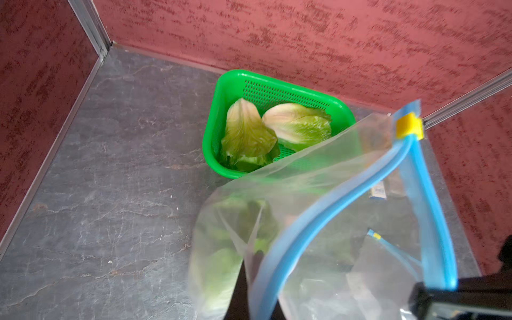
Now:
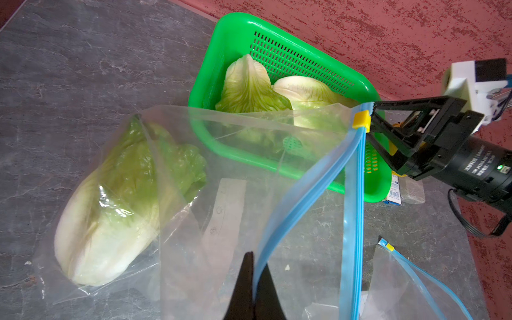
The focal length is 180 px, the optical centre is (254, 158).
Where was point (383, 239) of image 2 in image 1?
[371, 230]
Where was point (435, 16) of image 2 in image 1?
[389, 43]
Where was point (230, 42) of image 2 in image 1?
[227, 91]
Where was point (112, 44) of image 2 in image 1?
[145, 105]
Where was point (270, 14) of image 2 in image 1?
[257, 59]
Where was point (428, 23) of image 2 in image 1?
[385, 48]
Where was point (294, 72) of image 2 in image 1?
[279, 102]
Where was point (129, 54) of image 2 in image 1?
[157, 110]
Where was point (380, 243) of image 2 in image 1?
[368, 233]
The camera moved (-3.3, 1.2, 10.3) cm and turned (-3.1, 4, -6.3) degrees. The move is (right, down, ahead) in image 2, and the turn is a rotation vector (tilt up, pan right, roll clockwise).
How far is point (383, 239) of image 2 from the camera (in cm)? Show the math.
In image 1: (371, 230)
Lens distortion: small, but non-square pixels can throw off triangulation
Depth by eye ≈ 40.5 cm
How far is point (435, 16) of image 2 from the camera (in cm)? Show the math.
In image 1: (389, 43)
Lens distortion: small, but non-square pixels can throw off triangulation
Depth by eye ≈ 39.2 cm
